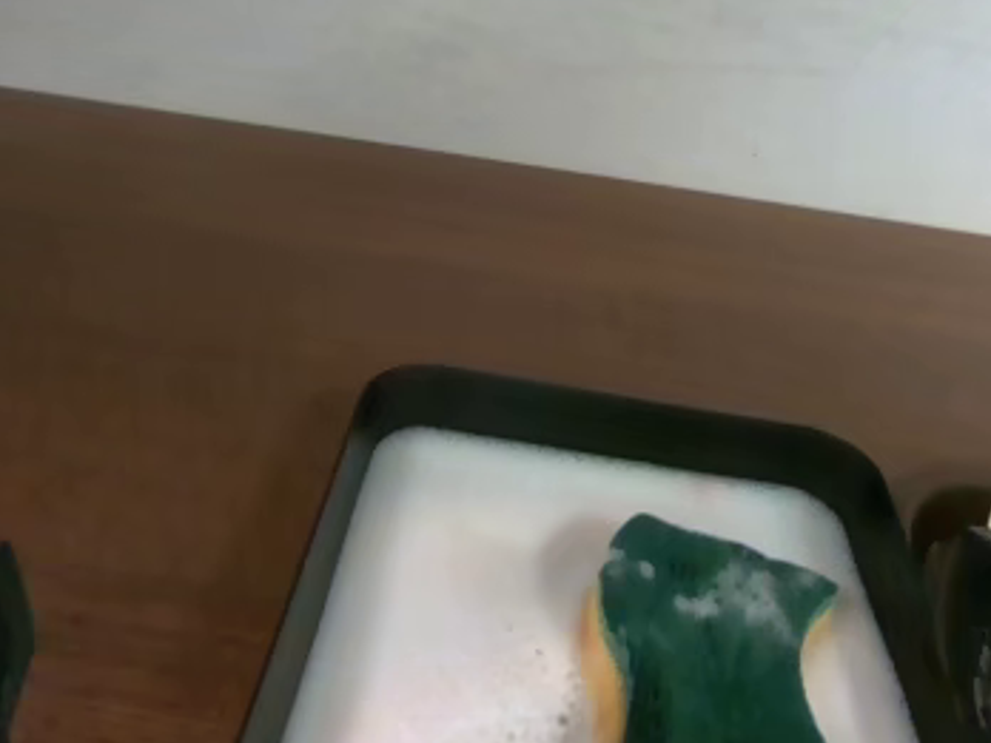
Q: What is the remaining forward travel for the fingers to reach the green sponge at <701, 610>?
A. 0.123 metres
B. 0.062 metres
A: A. 0.123 metres
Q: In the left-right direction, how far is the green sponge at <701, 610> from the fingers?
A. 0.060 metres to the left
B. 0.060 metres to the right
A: B. 0.060 metres to the right
